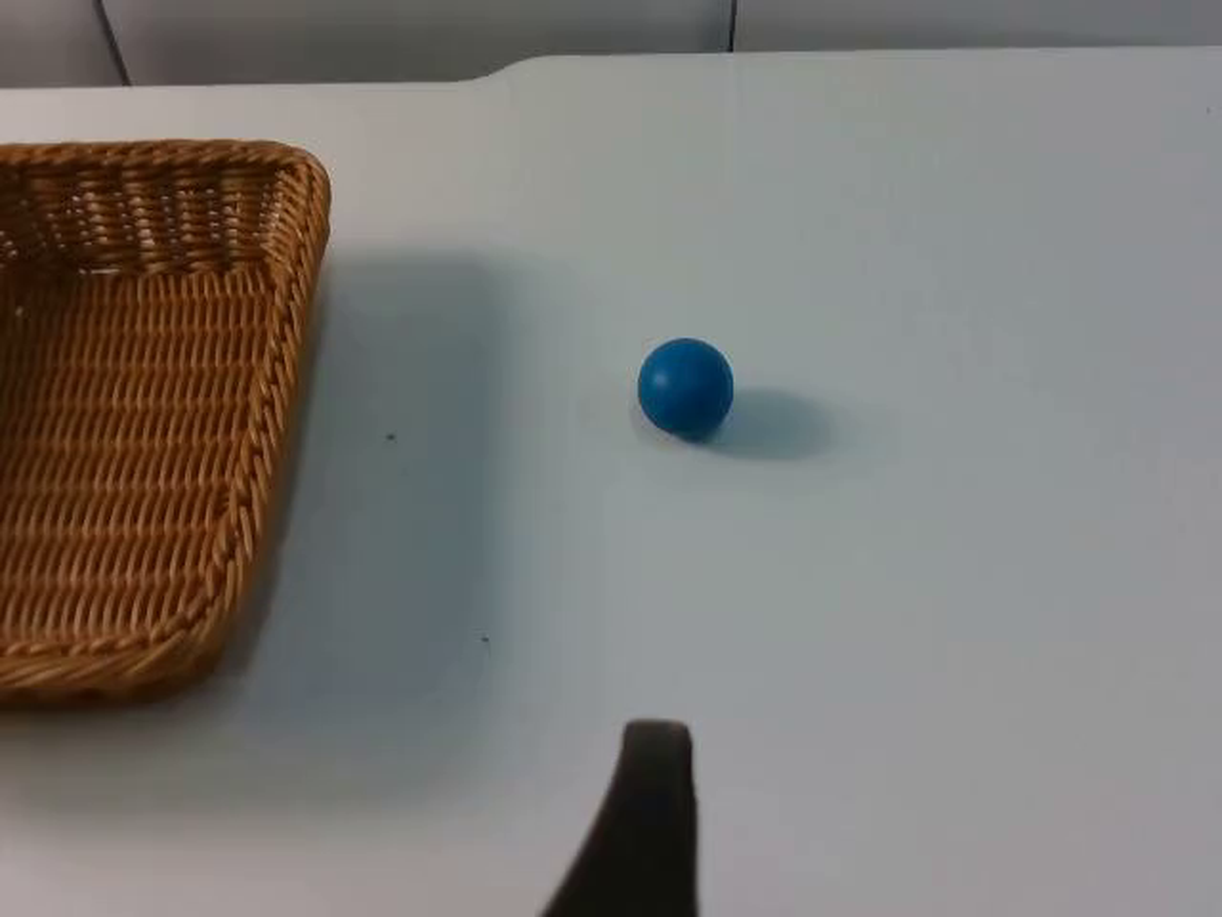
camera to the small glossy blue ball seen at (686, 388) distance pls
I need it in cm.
49.7
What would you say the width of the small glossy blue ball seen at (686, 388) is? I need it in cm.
4.3
